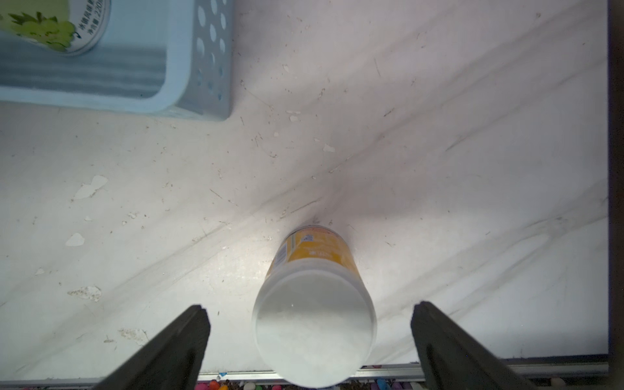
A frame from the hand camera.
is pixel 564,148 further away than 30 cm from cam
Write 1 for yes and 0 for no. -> 0
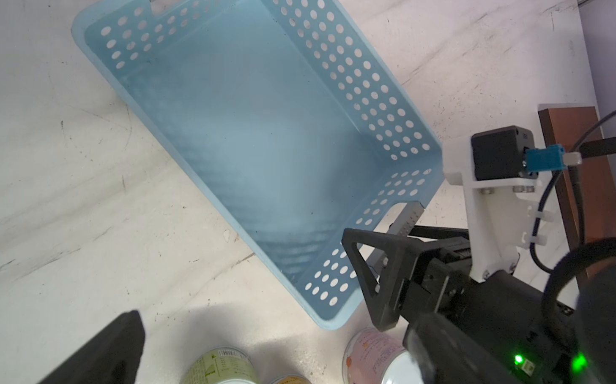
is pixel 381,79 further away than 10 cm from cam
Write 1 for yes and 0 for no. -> 1
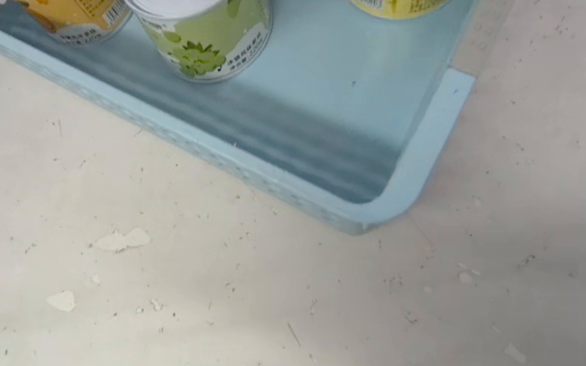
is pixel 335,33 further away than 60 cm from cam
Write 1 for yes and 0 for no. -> 0
